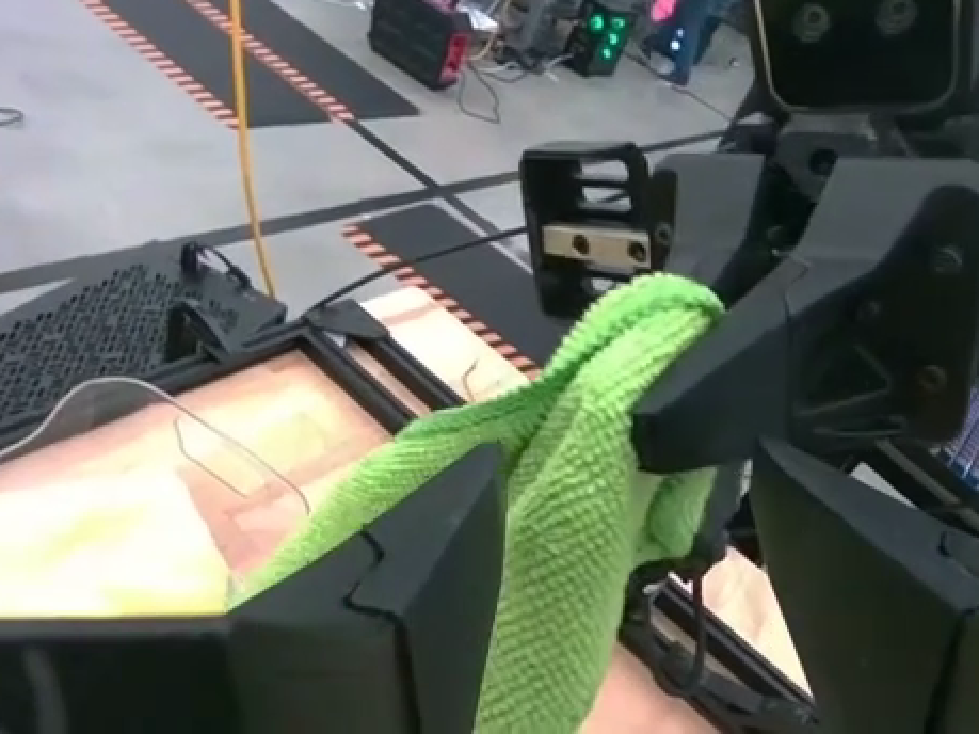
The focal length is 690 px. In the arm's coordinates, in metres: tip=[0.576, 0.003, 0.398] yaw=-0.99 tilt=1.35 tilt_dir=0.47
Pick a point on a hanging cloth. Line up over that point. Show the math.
Hanging cloth: at (566, 498)
Going straight down, the gripper lands at: (634, 475)
Offset right in the image ≈ -0.009 m
Offset up in the image ≈ -0.003 m
Image right, in the arm's axes = (cos(yaw), sin(yaw)) = (cos(-0.99), sin(-0.99)) = (0.549, -0.836)
Image up, in the arm's axes = (-sin(yaw), cos(yaw)) = (0.836, 0.549)
Move = offset right × image right + offset up × image up = -0.009 × (0.549, -0.836) + (-0.003) × (0.836, 0.549) = (-0.007, 0.006) m
Goal = tip + move = (0.576, 0.003) + (-0.007, 0.006) = (0.569, 0.009) m
Distance to move = √((-0.007)² + 0.006²) = 0.009 m
Lined up before moving (within 0.02 m)? 0.009 < 0.02, so yes
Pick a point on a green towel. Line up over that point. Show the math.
Green towel: at (634, 314)
Going straight down, the gripper lands at: (634, 475)
Offset right in the image ≈ -0.004 m
Offset up in the image ≈ 0.029 m
Image right, in the arm's axes = (cos(yaw), sin(yaw)) = (cos(-0.99), sin(-0.99)) = (0.549, -0.836)
Image up, in the arm's axes = (-sin(yaw), cos(yaw)) = (0.836, 0.549)
Move = offset right × image right + offset up × image up = -0.004 × (0.549, -0.836) + 0.029 × (0.836, 0.549) = (0.022, 0.019) m
Goal = tip + move = (0.576, 0.003) + (0.022, 0.019) = (0.598, 0.022) m
Distance to move = √(0.022² + 0.019²) = 0.029 m
Lined up before moving (within 0.02 m)? 0.029 ≥ 0.02, so no
